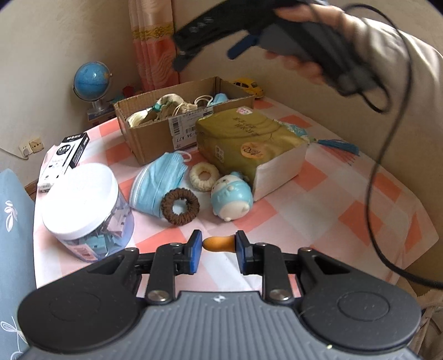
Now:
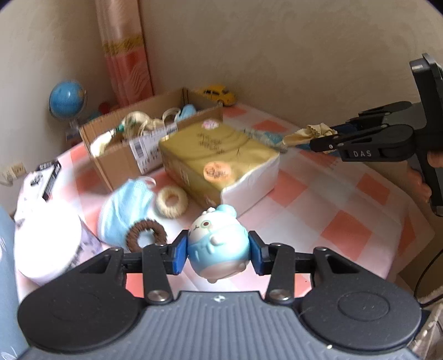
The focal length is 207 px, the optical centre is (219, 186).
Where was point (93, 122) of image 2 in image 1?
[129, 99]
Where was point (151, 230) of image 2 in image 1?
[185, 200]
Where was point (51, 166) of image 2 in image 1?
[80, 138]
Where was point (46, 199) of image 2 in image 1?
[73, 168]
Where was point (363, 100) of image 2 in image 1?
[382, 105]
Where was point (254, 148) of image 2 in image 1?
[284, 134]
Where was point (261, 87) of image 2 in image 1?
[288, 84]
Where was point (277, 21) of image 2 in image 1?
hidden
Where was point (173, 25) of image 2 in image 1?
hidden
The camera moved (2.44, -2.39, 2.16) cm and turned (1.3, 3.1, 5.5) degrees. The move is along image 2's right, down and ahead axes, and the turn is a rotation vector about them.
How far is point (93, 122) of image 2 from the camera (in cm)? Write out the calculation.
In image 1: (129, 99)
Lens distortion: too large to triangulate
Estimated depth: about 31.5 cm
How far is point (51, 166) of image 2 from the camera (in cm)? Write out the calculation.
In image 1: (80, 138)
Lens distortion: too large to triangulate
Estimated depth: about 31.8 cm
